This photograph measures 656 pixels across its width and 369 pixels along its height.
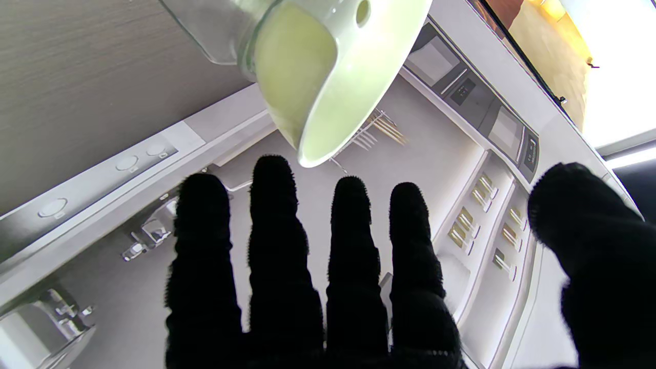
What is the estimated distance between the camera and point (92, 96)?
0.944 ft

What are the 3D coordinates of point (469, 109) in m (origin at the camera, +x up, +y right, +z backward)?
(0.215, 0.403, -0.835)

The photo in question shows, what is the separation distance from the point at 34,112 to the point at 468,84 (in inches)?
38.48

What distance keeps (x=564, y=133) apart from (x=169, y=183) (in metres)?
1.280

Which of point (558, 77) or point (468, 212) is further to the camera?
point (558, 77)

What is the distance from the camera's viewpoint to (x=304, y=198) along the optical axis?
0.493 metres

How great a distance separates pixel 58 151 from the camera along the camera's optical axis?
320 millimetres

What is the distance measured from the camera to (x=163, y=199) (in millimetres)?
418

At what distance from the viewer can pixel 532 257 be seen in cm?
69.9

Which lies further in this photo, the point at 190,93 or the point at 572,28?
the point at 572,28

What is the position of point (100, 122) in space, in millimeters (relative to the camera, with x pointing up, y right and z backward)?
(71, -280, -331)

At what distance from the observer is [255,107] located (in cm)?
53.4

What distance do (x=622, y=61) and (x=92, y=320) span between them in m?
3.798

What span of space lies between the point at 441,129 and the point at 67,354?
80.1 cm

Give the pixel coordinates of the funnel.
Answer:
[328, 67]

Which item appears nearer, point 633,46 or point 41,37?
point 41,37

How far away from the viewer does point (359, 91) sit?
0.661 feet

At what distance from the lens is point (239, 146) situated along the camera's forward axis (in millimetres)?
493
